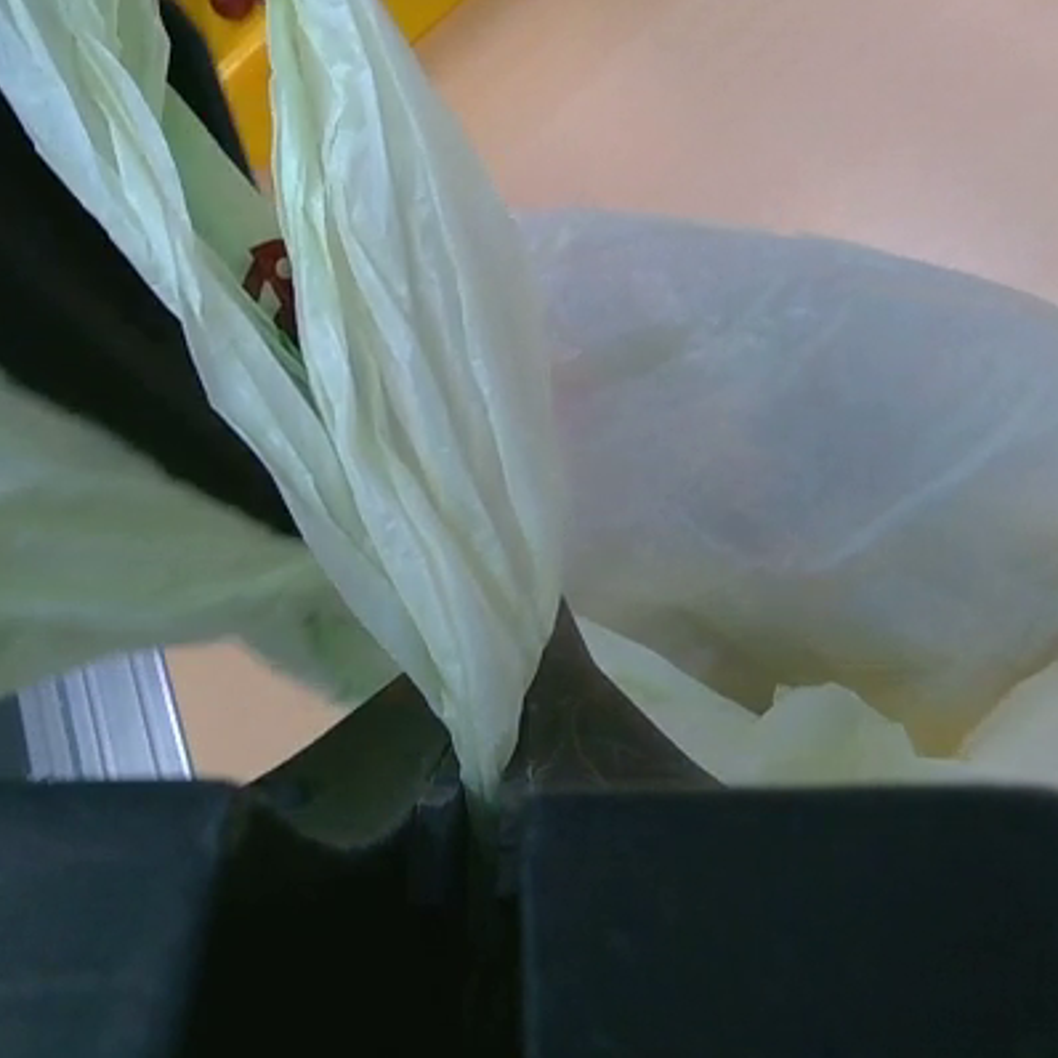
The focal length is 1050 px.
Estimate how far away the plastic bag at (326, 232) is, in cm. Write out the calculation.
True span ≈ 3.4 cm
Endpoints: (184, 330), (461, 141)
Apparent span = √((461 - 184)² + (330 - 141)²) = 335 px
Distance = focal length × true span / apparent span = 1050 × 3.4 / 335 = 10.7 cm
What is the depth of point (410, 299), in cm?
10.2
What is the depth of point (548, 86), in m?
0.428
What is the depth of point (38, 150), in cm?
11.6
